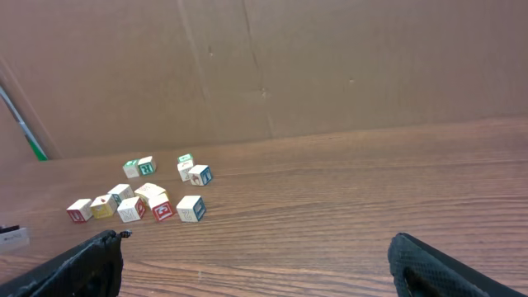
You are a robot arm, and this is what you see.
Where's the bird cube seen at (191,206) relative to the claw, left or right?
Left.
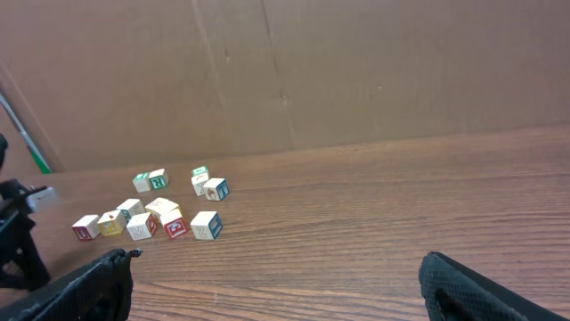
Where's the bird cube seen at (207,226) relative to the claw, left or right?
Left.
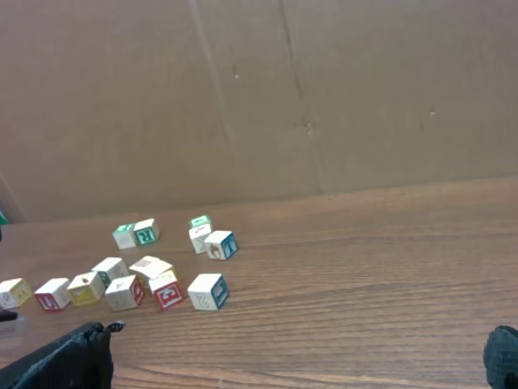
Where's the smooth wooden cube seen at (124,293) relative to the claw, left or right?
Left.
